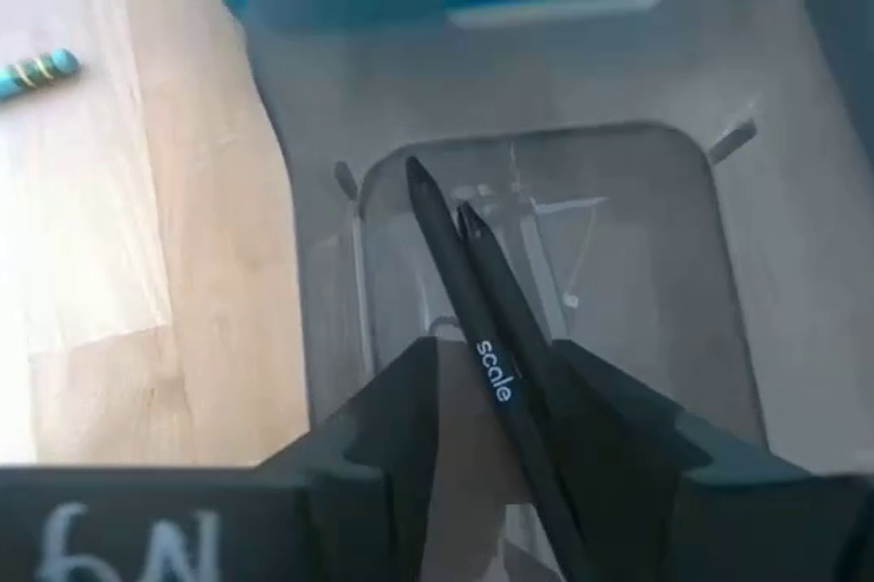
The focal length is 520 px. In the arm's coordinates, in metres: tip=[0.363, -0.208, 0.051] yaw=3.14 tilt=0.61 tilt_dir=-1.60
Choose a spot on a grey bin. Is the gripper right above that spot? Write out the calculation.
Grey bin: at (701, 324)
Going straight down, the gripper lands at: (473, 390)
Gap right in the picture ≈ 0.070 m
Gap up in the picture ≈ 0.020 m
Picture right, in the arm's axes = (cos(yaw), sin(yaw)) = (cos(3.14), sin(3.14)) = (-1.000, 0.002)
Picture up, in the arm's axes = (-sin(yaw), cos(yaw)) = (-0.002, -1.000)
Move = gap right × picture right + gap up × picture up = 0.070 × (-1.000, 0.002) + 0.020 × (-0.002, -1.000) = (-0.070, -0.020) m
Goal = tip + move = (0.363, -0.208) + (-0.070, -0.020) = (0.293, -0.228) m
Length of the move = √((-0.070)² + (-0.020)²) = 0.073 m
Lined up (within 0.02 m)? 0.073 ≥ 0.02, so no
